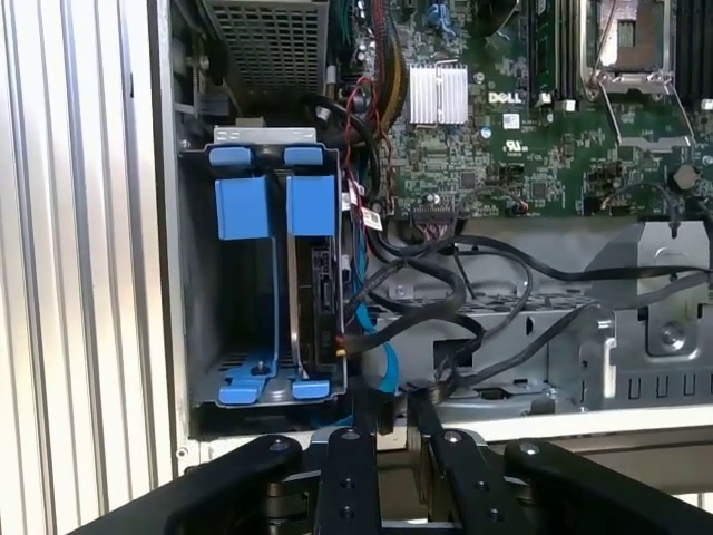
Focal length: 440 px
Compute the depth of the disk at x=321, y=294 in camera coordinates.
I'd estimate 202 mm.
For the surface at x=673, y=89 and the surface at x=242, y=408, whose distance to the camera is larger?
It would be the surface at x=673, y=89.
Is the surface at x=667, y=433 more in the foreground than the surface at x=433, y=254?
yes
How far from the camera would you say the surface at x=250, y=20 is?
Somewhere near 195 mm.
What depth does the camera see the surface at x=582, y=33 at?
I'd say 341 mm.
